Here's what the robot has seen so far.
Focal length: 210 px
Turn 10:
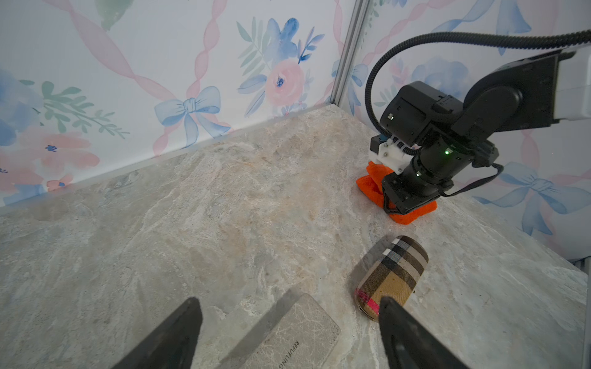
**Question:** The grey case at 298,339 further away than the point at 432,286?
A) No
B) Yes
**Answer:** A

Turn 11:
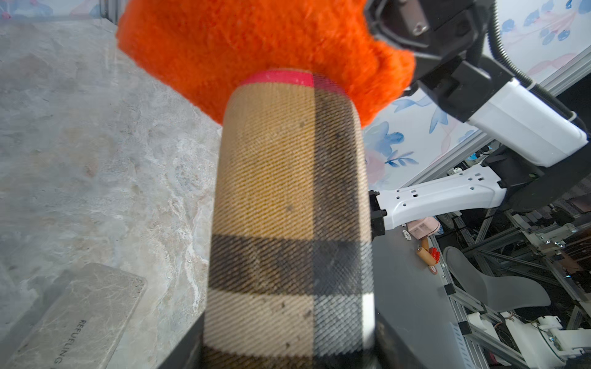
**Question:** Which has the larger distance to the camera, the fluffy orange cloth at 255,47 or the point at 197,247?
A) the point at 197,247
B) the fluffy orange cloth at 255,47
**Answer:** A

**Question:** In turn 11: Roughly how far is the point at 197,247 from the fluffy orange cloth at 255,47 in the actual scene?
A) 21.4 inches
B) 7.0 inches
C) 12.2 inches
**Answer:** C

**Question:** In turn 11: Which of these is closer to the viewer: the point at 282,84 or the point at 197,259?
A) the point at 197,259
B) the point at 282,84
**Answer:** B

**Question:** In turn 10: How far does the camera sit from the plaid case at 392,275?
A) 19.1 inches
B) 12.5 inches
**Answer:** B

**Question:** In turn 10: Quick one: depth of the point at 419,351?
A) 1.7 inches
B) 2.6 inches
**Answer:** B

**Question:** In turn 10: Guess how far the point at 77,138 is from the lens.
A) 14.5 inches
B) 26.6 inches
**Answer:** A

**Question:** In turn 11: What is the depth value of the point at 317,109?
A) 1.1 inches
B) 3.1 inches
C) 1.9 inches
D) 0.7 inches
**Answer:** B

